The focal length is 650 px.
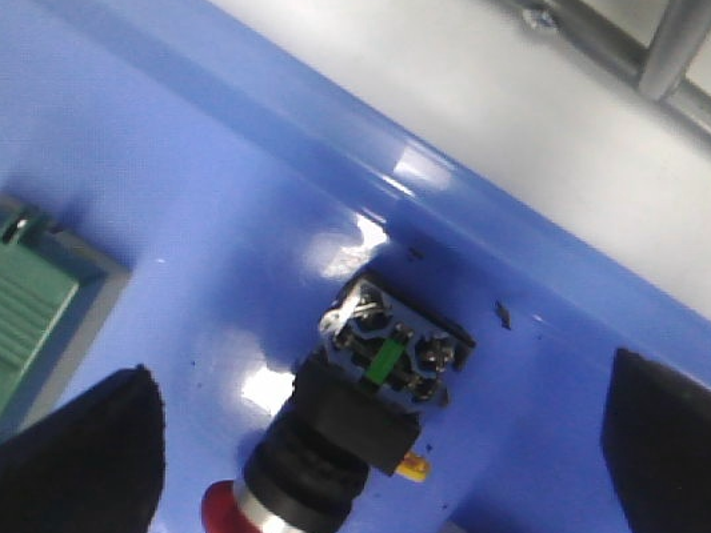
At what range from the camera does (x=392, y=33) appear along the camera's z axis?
0.603 ft

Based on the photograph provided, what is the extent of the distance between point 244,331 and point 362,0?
10.0 cm

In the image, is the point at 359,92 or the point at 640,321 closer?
the point at 640,321

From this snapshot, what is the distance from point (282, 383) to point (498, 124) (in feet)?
0.317

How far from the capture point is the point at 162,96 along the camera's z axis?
0.187 metres

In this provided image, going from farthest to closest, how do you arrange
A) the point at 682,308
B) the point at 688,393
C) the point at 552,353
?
the point at 552,353
the point at 682,308
the point at 688,393

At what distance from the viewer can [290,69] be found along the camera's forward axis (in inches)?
6.12

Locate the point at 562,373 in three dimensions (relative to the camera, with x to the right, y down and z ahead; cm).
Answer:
(5.9, 3.1, 18.5)

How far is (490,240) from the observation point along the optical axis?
155 millimetres

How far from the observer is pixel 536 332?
0.602ft

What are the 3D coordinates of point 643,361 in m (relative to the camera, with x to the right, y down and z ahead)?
(0.046, 0.015, 0.104)

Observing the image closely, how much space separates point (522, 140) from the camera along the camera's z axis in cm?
18.3

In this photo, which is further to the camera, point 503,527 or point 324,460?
point 503,527

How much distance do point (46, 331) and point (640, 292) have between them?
0.144 metres

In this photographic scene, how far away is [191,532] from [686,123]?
180 millimetres

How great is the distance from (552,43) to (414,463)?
0.392ft

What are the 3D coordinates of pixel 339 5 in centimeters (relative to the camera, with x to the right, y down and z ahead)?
(-0.4, -7.3, 18.4)

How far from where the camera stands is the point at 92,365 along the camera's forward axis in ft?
0.641

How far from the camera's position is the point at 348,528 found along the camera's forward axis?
19.4cm

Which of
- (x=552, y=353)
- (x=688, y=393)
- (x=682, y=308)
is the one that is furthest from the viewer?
(x=552, y=353)

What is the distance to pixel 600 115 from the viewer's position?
0.592ft

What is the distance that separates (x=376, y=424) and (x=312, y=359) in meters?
0.022

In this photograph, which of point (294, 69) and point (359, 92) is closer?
point (294, 69)
